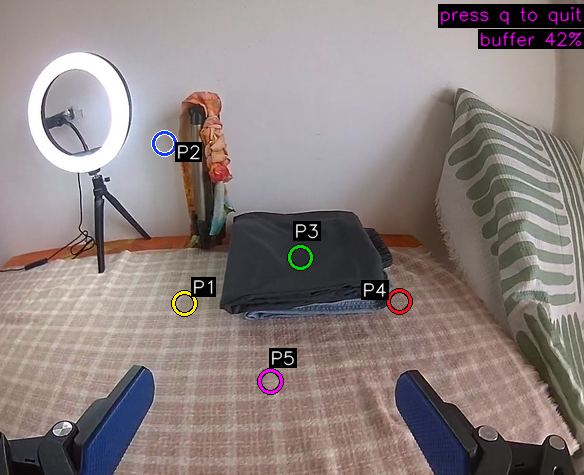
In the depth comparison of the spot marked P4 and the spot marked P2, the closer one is the spot marked P4.
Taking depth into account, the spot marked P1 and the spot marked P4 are thirty-six centimetres apart.
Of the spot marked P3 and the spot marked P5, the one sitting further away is the spot marked P3.
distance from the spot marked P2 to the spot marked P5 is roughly fifty-three centimetres
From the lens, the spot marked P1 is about forty-three centimetres away.
